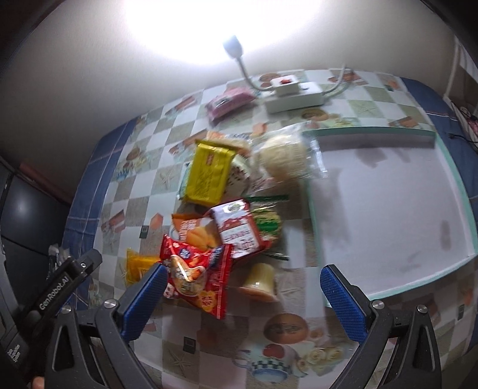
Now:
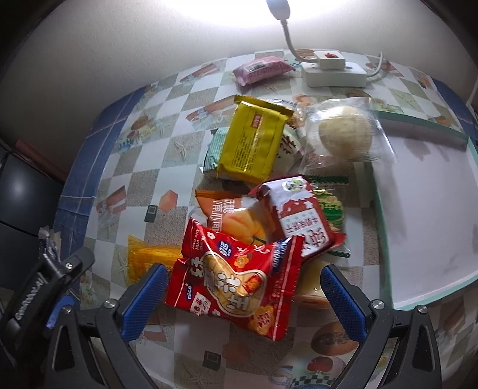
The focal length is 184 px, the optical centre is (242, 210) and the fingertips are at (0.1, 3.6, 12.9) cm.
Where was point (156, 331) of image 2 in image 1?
[148, 323]
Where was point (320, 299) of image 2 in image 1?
[261, 293]
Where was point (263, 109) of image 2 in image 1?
[215, 149]
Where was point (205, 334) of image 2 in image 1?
[184, 322]
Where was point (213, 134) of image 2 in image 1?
[186, 168]
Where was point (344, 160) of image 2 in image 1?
[282, 181]
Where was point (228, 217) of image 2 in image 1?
[190, 232]
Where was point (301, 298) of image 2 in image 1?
[243, 290]
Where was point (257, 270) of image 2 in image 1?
[200, 266]
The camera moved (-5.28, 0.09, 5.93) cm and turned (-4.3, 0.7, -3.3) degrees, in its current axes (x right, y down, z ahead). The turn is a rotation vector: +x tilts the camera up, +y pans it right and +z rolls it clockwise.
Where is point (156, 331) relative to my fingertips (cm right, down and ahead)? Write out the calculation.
Match in image 1: (148, 323)
Lens distortion: large, but it mostly cancels out here
Without the rotation = (148, 323) rotated by (4.3, -0.7, 3.3) degrees = (143, 300)
Parallax in y = 300 − 331 = -31 px
Pixels from centre = 300 − 210 = 90 px
Depth = (focal length × move down − pixels from centre × move ahead) / parallax = (184 × 0.09 − 90 × 5.93) / (-31) = (16.56 − 533.7) / (-31) = -517.14 / (-31) = 16.7 cm
Right of the camera ≈ -10.3 cm
Down from the camera ≈ 14.4 cm
Offset = (right, down, depth) − fingertips = (-10.3, 14.4, 16.7) − (0.1, 3.6, 12.9) = (-10.4, 10.8, 3.8) cm
Between the fingers? no
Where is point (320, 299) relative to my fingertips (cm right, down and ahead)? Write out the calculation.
Match in image 1: (261, 293)
Lens distortion: too large to triangulate
Depth by eye ≈ 12.1 cm
Right of the camera ≈ 6.0 cm
Down from the camera ≈ 6.9 cm
Offset = (right, down, depth) − fingertips = (6.0, 6.9, 12.1) − (0.1, 3.6, 12.9) = (5.9, 3.3, -0.8) cm
Between the fingers? no
